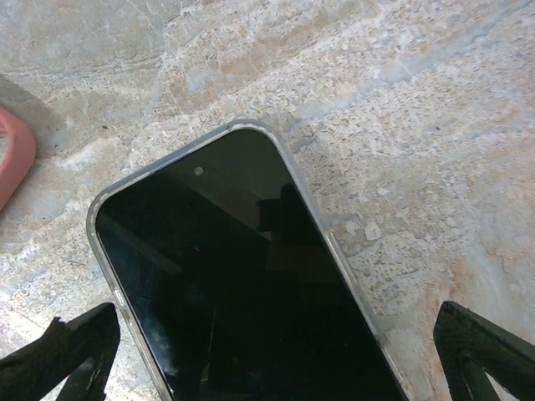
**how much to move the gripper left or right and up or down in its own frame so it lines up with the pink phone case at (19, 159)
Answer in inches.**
Move the gripper 3.7 in left and 1.4 in up.

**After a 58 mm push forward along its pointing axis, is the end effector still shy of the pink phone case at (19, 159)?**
No

